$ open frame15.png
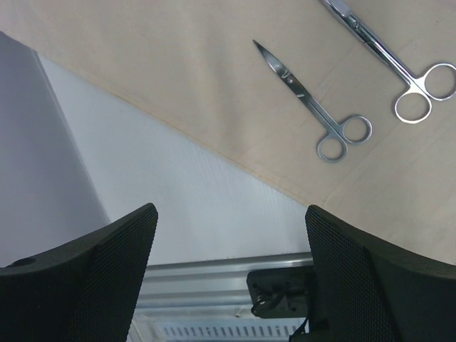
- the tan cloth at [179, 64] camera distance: 26.4 centimetres
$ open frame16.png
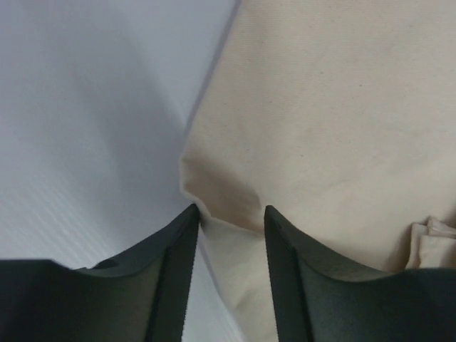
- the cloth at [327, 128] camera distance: 15.5 centimetres
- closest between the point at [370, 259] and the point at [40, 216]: the point at [40, 216]
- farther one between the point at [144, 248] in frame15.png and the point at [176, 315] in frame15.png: the point at [176, 315] in frame15.png
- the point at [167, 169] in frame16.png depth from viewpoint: 14.3 centimetres
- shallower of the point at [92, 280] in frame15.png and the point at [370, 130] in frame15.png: the point at [92, 280] in frame15.png
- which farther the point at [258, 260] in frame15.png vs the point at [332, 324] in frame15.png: the point at [258, 260] in frame15.png
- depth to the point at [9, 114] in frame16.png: 11.9 centimetres
